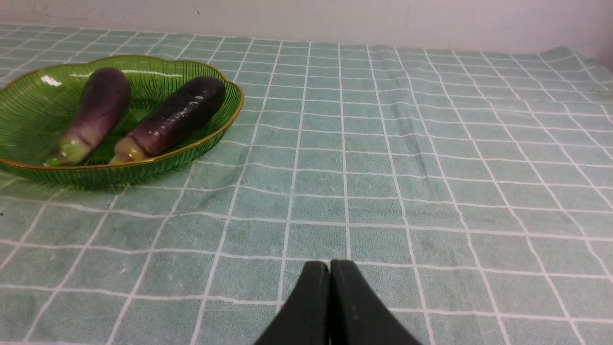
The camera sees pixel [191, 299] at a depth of 11.1 in.
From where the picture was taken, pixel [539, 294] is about 11.9 in away.
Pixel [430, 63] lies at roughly 26.8 in from the camera.
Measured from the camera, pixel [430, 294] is 11.7 in away.
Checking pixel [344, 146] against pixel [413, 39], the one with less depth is pixel [344, 146].
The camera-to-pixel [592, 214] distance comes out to 15.0 in.
